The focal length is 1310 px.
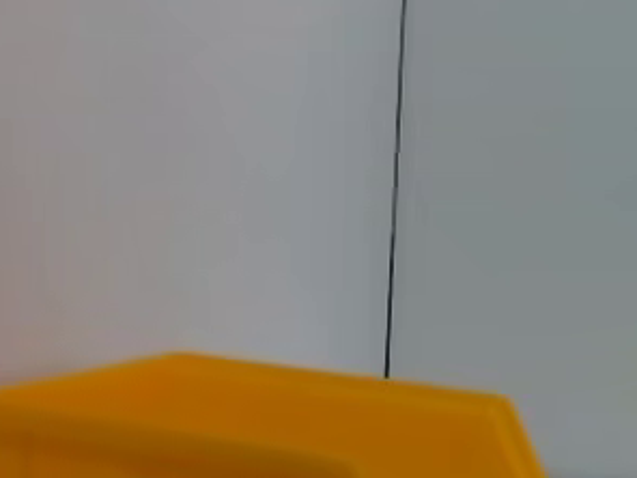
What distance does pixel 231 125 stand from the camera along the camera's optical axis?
0.758m

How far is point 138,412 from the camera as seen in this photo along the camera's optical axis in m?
0.623

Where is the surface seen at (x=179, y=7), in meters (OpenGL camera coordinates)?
(-0.073, 0.123, -0.710)

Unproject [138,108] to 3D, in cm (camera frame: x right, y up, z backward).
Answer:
(-9.2, 6.7, -68.7)

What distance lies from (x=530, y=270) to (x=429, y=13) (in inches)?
7.59

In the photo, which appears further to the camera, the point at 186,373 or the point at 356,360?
the point at 356,360

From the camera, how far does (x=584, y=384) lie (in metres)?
0.877

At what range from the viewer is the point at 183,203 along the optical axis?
72.6 centimetres

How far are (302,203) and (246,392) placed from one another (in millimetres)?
234

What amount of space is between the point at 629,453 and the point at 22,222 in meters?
0.447

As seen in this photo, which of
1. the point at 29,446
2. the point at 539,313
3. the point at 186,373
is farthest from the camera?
the point at 539,313

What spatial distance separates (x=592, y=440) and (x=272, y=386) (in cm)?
34.3

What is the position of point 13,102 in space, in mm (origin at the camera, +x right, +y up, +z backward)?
(-138, 62, -612)

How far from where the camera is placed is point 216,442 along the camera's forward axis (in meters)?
0.468

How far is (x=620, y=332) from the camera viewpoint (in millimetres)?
864

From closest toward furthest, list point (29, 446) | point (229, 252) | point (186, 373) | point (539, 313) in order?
point (29, 446) → point (186, 373) → point (229, 252) → point (539, 313)

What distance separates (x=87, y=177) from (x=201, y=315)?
0.413 feet

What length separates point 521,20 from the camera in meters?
0.884

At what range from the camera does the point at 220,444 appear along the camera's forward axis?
1.532ft

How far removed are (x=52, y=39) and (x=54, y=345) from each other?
0.146 metres

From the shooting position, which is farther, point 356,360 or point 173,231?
point 356,360

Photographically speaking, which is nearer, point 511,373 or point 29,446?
point 29,446

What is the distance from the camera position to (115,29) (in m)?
0.667
